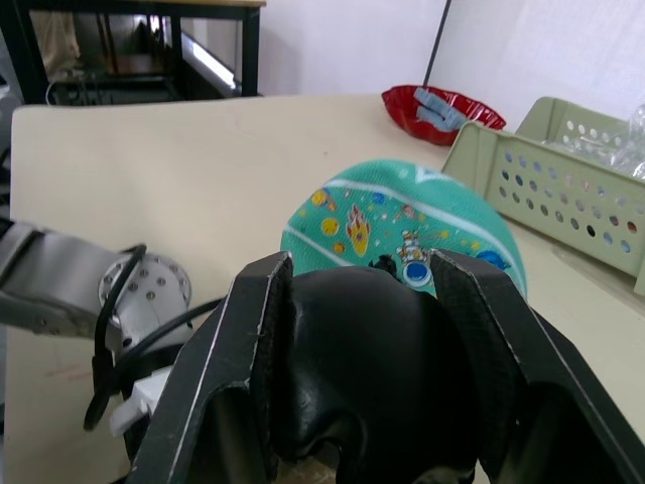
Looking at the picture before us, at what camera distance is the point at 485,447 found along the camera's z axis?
6.6cm

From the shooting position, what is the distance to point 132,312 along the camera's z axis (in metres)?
0.249

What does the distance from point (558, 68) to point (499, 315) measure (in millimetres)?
872

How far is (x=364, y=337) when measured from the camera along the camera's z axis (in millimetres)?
71

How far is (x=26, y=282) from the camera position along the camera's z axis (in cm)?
24.0

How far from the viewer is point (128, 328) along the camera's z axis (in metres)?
0.243

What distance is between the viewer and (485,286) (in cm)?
7.0

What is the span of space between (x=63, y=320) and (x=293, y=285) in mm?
235

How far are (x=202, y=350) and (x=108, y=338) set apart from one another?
0.740ft

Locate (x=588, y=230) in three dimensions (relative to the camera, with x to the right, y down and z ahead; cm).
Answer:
(31.1, -0.9, 45.8)

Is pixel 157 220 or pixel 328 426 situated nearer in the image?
pixel 328 426

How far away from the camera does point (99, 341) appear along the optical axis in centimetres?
24.3

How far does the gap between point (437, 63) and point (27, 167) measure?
897 millimetres

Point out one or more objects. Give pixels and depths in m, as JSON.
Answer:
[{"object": "black T-handle", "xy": [358, 354], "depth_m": 0.068}]

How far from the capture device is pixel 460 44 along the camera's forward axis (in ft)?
3.027

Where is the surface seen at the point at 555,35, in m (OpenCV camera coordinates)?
(0.444, -0.385, 0.743)

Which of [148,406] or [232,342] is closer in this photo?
[232,342]
